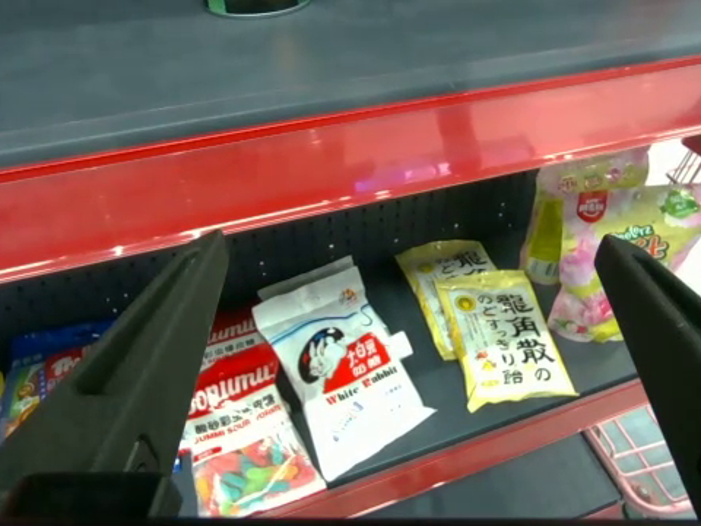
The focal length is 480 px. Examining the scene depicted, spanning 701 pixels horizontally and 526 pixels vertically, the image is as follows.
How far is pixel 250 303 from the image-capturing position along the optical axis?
66.3 cm

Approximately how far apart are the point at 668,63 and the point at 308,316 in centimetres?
44.2

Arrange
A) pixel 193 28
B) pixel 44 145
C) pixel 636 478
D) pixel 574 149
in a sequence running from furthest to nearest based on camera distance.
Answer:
pixel 636 478 > pixel 193 28 > pixel 574 149 > pixel 44 145

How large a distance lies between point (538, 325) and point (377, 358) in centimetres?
21.5

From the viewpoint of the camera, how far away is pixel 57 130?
0.19m

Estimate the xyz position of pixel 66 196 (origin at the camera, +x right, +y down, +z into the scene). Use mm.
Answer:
(-105, -25, 183)

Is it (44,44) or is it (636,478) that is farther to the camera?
(636,478)

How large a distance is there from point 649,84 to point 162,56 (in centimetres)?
24.3

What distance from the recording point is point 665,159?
0.59m

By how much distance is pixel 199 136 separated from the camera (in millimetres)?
188

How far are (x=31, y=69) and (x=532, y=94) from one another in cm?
24.0

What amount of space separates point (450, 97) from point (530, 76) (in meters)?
0.04

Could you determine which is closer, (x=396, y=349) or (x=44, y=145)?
(x=44, y=145)

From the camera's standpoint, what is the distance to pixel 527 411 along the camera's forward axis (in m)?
0.54

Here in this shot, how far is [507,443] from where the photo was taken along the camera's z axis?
538mm

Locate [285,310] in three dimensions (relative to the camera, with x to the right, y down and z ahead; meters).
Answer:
(-0.077, 0.058, 0.580)

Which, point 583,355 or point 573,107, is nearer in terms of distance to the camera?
point 573,107

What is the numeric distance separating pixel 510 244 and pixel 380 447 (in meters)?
0.37

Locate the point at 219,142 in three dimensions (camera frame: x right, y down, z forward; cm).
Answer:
(-5.0, -4.7, 19.0)

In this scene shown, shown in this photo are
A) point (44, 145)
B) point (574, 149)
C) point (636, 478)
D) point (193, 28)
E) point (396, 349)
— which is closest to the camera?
point (44, 145)

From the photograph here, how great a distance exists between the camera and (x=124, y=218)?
19.0 cm

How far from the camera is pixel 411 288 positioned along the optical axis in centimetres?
66.7

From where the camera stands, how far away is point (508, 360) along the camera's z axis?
22.04 inches
